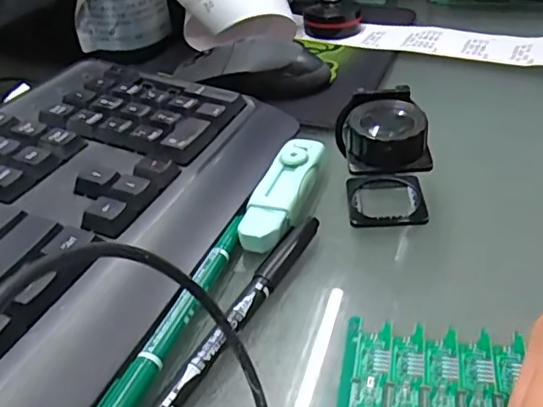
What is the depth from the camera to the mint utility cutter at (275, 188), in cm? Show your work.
Edge pixels: (309, 139), (252, 253)
True size across the view ≈ 6.8 cm
Apparent size = √((309 - 252)² + (253 - 139)²) = 127 px
Focal length ≈ 560 px
Distance = focal length × true size / apparent size = 560 × 6.8 / 127 = 30.0 cm
